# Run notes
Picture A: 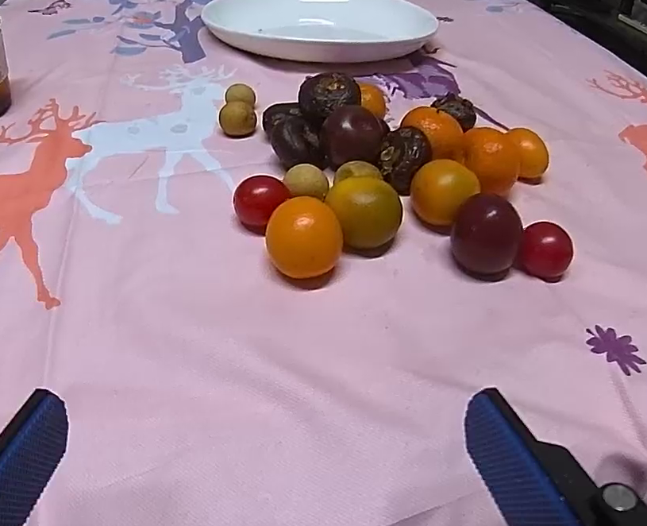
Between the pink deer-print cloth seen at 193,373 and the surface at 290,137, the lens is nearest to the pink deer-print cloth seen at 193,373.
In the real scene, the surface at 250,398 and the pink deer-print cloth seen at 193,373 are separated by 0.028 m, point to point.
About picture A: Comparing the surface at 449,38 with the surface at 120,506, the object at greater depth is the surface at 449,38.
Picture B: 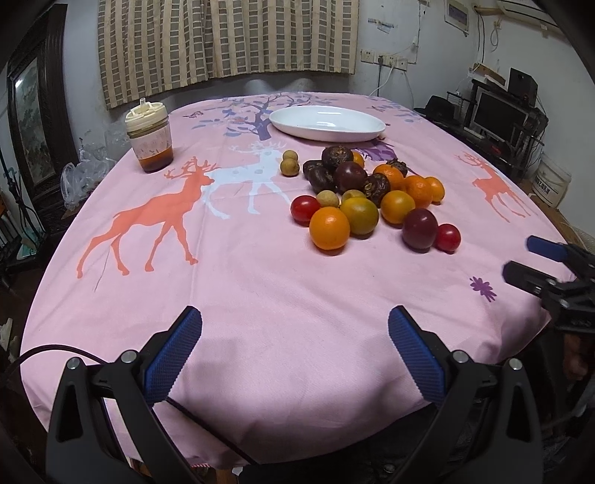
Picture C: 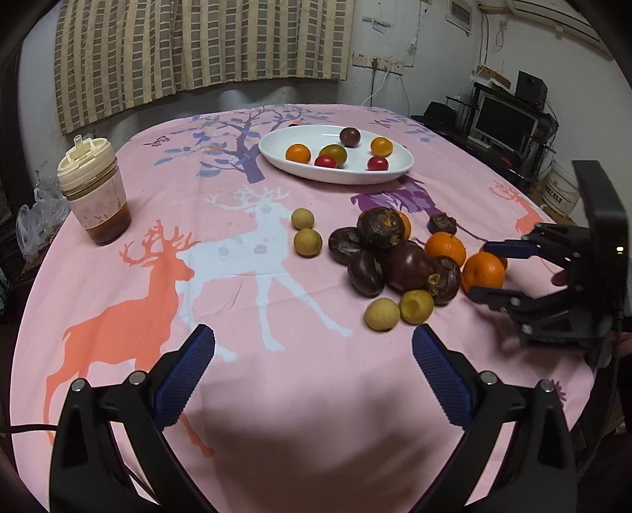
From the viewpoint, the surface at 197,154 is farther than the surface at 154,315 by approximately 0.228 m.
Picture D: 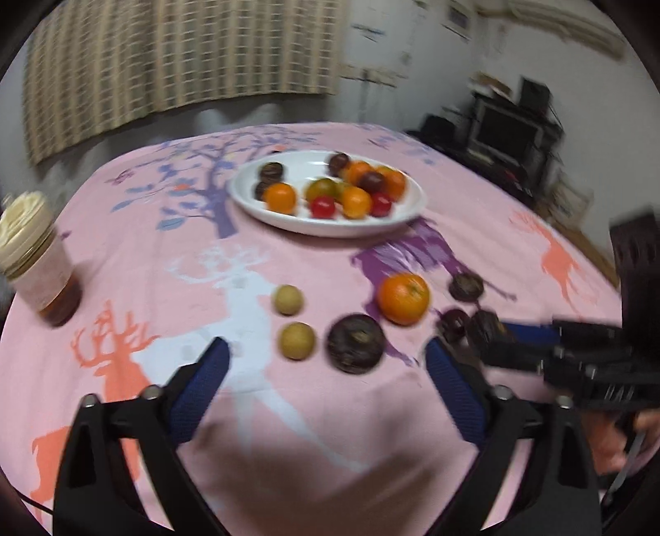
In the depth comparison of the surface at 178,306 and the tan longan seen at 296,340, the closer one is the tan longan seen at 296,340.
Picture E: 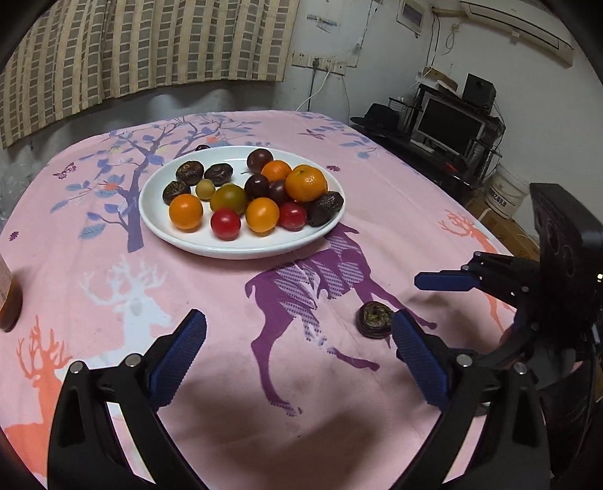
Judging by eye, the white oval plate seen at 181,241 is 0.178 m from the camera.
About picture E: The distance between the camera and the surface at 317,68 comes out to 0.949 m.
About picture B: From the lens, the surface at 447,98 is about 1.110 m away.
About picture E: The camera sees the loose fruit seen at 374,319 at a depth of 0.180 m.
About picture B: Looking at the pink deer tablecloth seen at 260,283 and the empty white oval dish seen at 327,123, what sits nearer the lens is the pink deer tablecloth.
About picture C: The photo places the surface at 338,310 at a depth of 0.186 m.
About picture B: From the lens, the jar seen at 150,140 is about 0.301 m away.
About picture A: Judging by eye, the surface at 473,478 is 0.157 m from the camera.
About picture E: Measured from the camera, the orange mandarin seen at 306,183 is 0.228 m away.
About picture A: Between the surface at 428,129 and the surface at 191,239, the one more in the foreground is the surface at 191,239.
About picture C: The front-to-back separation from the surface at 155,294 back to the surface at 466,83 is 0.911 m.
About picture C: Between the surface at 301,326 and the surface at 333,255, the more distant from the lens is the surface at 333,255.
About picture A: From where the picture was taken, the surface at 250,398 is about 0.183 m away.
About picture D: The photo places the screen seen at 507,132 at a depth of 1.035 m.
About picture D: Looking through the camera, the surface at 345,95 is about 1.028 m away.
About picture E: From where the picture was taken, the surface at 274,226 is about 0.255 m away.
